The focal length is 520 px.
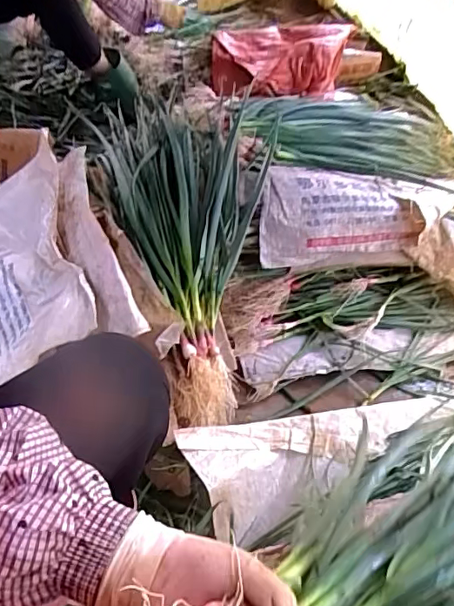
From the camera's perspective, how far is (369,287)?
102.7 centimetres

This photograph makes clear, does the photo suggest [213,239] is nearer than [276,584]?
No

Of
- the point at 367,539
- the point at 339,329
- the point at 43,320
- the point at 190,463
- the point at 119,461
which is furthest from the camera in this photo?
the point at 339,329

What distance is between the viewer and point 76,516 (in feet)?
1.042

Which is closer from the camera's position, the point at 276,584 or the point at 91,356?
the point at 276,584

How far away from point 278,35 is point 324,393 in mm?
1079

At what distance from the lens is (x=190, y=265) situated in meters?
0.890

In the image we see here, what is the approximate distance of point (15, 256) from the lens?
1.007 m

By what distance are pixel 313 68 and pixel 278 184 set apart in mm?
676

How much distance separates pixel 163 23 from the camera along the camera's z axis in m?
1.727

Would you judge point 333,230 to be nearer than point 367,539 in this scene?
No

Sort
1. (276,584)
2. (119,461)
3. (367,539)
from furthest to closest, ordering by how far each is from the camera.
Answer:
(119,461) > (367,539) > (276,584)

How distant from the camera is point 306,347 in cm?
96.6

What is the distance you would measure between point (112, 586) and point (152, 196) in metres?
0.774

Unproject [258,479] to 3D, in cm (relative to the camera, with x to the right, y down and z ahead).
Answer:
(5.0, 28.0, 79.1)

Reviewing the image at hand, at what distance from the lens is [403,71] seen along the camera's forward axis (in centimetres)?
168.8

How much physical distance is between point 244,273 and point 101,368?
52.2 centimetres

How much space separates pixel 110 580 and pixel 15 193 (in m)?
0.934

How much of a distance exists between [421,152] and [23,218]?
0.852 meters

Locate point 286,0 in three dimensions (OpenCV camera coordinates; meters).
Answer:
(0.227, -1.175, 2.228)

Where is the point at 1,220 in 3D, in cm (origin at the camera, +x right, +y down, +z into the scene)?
(-46.4, -16.4, 105.9)

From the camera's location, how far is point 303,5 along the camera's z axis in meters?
2.199

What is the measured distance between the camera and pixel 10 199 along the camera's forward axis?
3.511 ft
